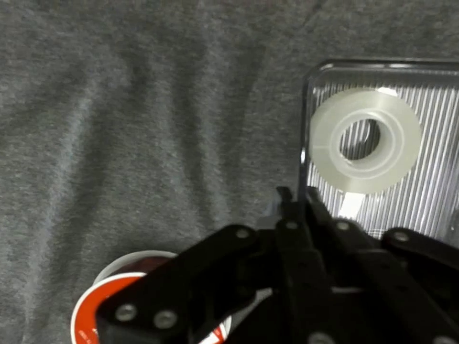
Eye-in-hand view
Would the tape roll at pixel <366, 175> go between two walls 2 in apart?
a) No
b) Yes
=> a
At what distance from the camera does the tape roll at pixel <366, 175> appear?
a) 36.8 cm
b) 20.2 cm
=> b
